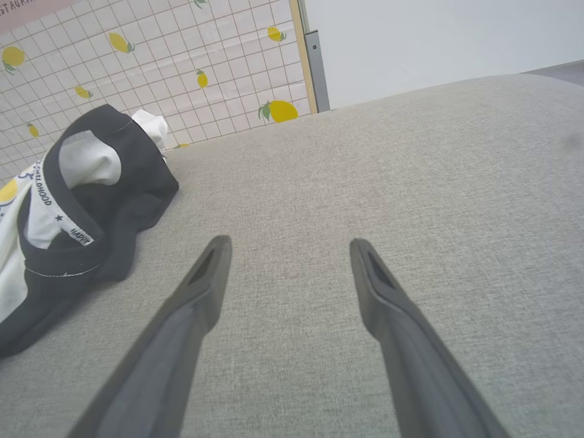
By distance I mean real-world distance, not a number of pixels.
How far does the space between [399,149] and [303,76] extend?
0.67 metres

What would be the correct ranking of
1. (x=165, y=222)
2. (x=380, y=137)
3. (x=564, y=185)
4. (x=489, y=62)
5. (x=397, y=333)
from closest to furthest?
(x=397, y=333)
(x=564, y=185)
(x=165, y=222)
(x=380, y=137)
(x=489, y=62)

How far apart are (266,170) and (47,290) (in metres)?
0.22

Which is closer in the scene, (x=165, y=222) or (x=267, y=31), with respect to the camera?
(x=165, y=222)

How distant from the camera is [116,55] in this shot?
2.623 feet

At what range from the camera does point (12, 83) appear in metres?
0.82

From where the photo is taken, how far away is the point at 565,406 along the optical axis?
0.13 meters

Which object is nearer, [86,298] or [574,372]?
[574,372]

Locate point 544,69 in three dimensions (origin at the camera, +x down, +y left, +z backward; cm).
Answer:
(-52.7, -89.1, -105.4)

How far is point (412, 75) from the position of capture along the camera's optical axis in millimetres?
1058

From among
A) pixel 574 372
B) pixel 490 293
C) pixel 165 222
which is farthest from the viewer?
pixel 165 222

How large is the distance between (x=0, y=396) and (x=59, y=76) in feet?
3.12

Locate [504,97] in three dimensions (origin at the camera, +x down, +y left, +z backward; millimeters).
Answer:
(-143, -250, -355)

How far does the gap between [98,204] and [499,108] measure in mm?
417

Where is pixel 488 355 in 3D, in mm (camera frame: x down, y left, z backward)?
(69, -99, -152)

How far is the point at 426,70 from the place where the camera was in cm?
105.0

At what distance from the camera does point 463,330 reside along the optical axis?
0.16 m

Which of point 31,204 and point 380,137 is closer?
point 31,204

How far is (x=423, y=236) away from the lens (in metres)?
0.21

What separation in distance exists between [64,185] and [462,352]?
0.28m

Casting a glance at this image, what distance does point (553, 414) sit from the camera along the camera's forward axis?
0.13 m

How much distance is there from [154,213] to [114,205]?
0.04 meters

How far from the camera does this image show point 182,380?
65mm
